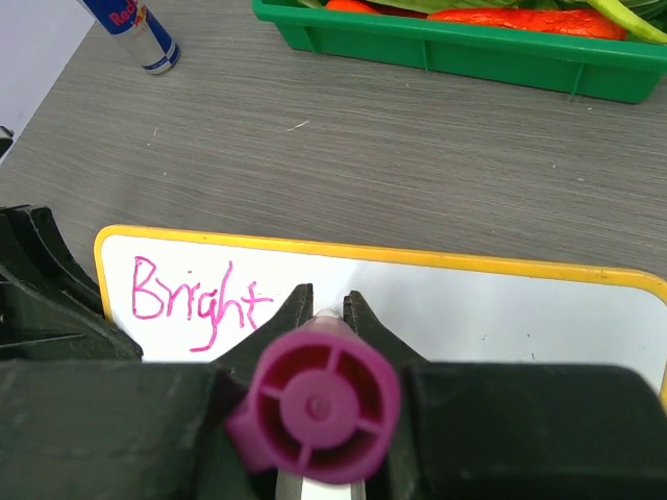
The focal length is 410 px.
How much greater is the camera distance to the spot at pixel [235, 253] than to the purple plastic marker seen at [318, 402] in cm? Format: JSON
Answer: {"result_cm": 16.7}
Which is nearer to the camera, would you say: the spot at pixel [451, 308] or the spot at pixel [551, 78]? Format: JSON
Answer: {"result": "spot at pixel [451, 308]"}
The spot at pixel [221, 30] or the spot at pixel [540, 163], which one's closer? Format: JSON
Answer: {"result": "spot at pixel [540, 163]"}
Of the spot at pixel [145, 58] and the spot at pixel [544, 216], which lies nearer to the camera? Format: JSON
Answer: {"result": "spot at pixel [544, 216]"}
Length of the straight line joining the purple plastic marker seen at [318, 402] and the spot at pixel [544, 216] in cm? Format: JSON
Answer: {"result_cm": 30.6}
